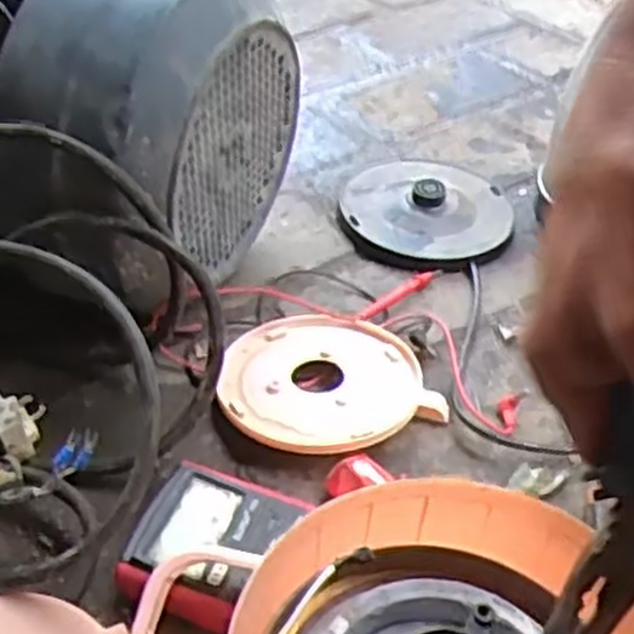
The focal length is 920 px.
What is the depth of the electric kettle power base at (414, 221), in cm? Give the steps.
Edge pixels: (337, 214), (514, 215)
Physical size ≈ 15.5 cm
Size in the image = √((514 - 337)² + (215 - 214)²) = 177 px
Distance = focal length · physical size / size in the image = 920 · 15.5 / 177 = 80.6 cm
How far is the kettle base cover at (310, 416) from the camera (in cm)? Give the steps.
Edge pixels: (216, 398), (445, 398)
Physical size ≈ 15.9 cm
Size in the image = 445 - 216 = 229 px
Distance = focal length · physical size / size in the image = 920 · 15.9 / 229 = 63.9 cm
